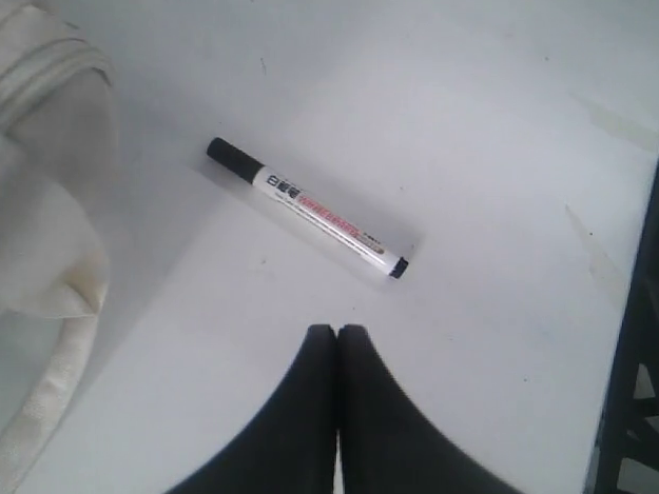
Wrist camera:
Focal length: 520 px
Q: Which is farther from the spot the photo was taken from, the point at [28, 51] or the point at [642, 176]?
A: the point at [642, 176]
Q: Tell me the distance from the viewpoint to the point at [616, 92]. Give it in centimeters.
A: 40 cm
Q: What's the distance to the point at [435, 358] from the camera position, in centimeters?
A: 29 cm
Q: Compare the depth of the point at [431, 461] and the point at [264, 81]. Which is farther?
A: the point at [264, 81]
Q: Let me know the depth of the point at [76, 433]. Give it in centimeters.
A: 25 cm
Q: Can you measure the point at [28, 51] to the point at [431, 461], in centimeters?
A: 16 cm
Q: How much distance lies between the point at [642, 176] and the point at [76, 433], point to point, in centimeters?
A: 39 cm
